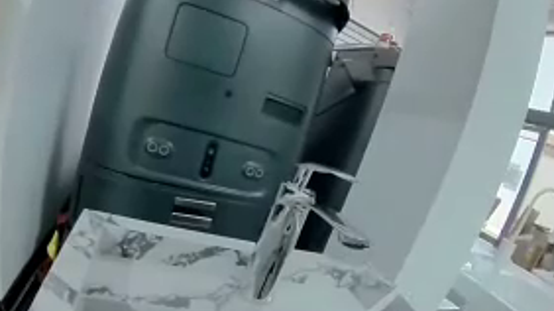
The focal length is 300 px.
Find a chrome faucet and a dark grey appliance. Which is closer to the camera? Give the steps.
Chrome faucet: at (291, 205), depth ≈ 31.9 cm
Dark grey appliance: at (219, 58), depth ≈ 60.7 cm
Compare the depths: 31.9 < 60.7
Answer: chrome faucet
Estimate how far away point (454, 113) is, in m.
0.462
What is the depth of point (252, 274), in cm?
35.0
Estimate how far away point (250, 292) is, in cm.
34.7
